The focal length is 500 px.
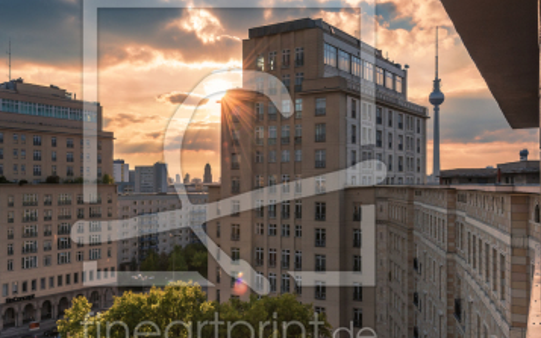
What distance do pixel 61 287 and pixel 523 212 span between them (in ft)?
200

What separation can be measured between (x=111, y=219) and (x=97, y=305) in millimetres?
12066

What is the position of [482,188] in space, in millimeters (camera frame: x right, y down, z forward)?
(5924, 579, 14849)

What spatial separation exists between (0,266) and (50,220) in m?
8.04

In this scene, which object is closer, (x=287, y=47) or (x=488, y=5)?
(x=488, y=5)

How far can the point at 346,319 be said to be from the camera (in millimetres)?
38149

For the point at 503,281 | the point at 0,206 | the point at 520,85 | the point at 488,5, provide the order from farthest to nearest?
1. the point at 0,206
2. the point at 520,85
3. the point at 503,281
4. the point at 488,5

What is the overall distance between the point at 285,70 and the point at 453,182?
52.6 feet

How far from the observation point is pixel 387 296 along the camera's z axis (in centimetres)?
3403

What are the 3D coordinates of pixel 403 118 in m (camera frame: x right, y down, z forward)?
(12.83, -4.85, 50.94)

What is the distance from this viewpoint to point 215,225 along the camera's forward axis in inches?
1701

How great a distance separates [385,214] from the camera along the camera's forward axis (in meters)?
34.4

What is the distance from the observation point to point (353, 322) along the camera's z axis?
126 ft

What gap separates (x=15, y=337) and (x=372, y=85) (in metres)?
45.8

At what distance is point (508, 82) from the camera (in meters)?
16.6

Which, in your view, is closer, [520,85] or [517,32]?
[517,32]

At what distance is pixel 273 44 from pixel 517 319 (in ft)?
114

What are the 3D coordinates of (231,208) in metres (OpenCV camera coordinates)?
(-3.53, 3.39, 42.54)

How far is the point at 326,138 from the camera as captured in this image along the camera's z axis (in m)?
39.8

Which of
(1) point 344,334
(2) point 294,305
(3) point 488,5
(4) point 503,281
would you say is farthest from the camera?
(1) point 344,334

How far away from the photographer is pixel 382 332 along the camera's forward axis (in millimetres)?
35795

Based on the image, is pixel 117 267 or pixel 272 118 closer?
pixel 272 118

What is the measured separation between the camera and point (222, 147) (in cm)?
4349
